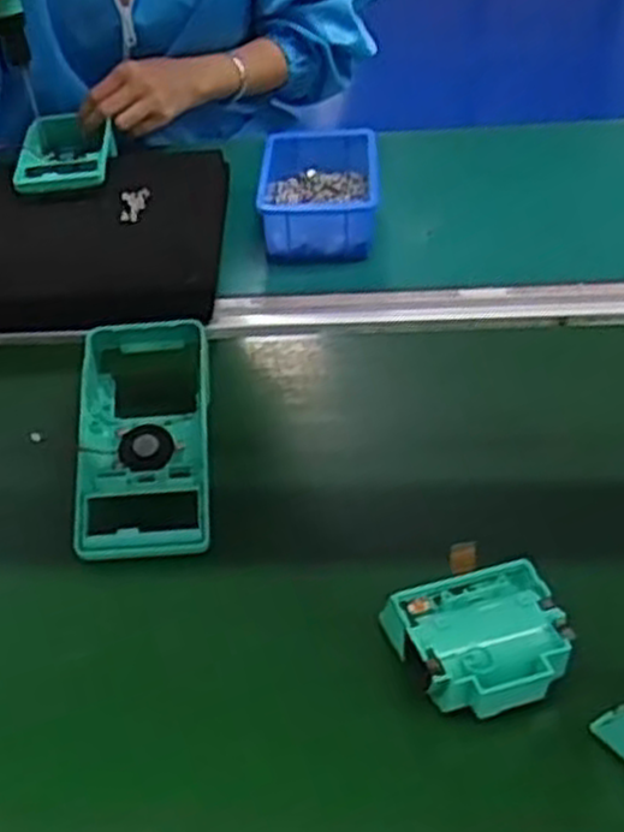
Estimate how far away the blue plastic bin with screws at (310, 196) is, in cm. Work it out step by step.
Edge pixels: (317, 131), (317, 262)
Real size ≈ 11.4 cm
Apparent size = 262 − 131 = 131 px
Focal length ≈ 950 px
Depth = focal length × real size ÷ apparent size = 950 × 11.4 ÷ 131 = 82.7 cm
